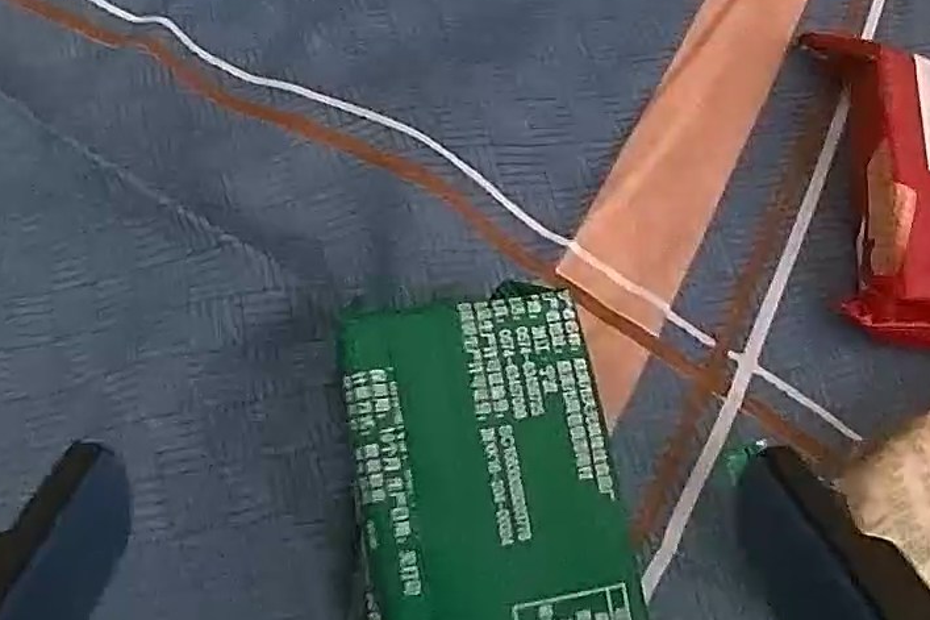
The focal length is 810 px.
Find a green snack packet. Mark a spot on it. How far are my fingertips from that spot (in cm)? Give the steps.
Where the fingertips would meet: pixel (426, 441), depth ~ 13.1 cm
Green snack packet: pixel (507, 614), depth ~ 11.3 cm
Ahead = object depth - fingertip depth = 11.3 - 13.1 = -1.8 cm
Right of the fingertips ~ 1.2 cm
Down from the fingertips ~ 2.3 cm
Straight-line distance = sqrt(ahead**2 + right**2 + down**2) = sqrt((-1.8)**2 + 1.2**2 + 2.3**2) = 3.2 cm
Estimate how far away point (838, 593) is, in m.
0.075
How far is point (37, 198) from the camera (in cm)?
16.3
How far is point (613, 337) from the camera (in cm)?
15.5
